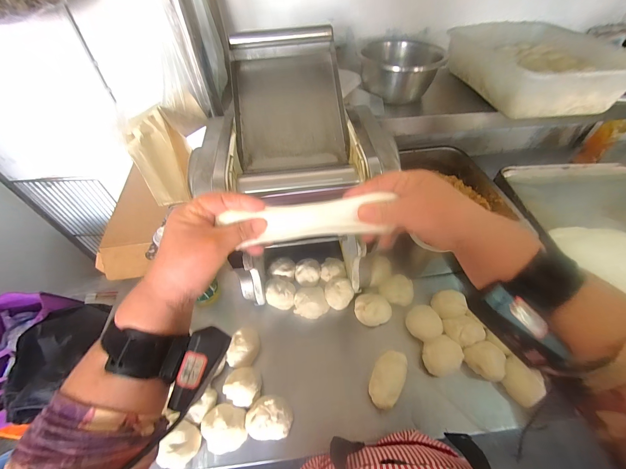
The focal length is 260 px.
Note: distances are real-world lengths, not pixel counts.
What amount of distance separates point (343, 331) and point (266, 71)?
0.712m

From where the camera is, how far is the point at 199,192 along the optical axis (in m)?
0.343

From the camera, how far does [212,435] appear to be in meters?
0.438

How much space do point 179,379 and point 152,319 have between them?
0.059 metres

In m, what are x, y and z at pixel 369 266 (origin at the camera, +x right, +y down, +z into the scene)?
(0.129, 0.073, 0.606)

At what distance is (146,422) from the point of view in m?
0.220

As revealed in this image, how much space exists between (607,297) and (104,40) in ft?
3.313

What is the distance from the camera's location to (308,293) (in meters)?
0.595

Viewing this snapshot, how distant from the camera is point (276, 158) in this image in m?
0.449

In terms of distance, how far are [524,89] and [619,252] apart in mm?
384

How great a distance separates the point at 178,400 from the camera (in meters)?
0.233

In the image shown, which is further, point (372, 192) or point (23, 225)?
point (23, 225)

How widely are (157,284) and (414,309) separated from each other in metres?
0.498

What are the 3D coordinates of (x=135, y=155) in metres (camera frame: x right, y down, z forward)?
(-0.240, -0.107, 0.356)

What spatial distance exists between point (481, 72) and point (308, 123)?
41.7cm

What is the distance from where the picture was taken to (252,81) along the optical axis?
485 millimetres

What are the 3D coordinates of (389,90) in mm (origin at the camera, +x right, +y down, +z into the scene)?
(171, -326, 594)

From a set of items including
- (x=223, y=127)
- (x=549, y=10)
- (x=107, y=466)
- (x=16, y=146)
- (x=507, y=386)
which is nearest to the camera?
(x=107, y=466)

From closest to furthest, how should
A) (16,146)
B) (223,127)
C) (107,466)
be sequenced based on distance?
(107,466)
(223,127)
(16,146)

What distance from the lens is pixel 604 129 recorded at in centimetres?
82.4

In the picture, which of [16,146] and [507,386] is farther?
[16,146]

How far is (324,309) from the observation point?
1.924 feet
